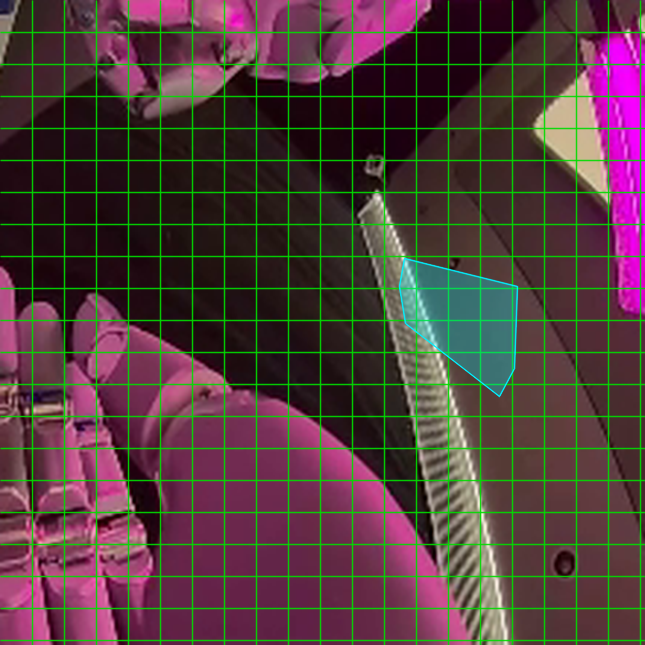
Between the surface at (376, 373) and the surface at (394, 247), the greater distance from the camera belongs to the surface at (394, 247).
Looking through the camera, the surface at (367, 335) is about 6.7 ft away.
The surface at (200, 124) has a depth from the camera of 5.7 ft.
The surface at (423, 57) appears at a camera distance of 9.1 ft.
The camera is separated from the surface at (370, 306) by 7.6 ft.
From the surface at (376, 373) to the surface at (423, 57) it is 6.6 ft.
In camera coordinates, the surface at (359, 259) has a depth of 8.5 ft.
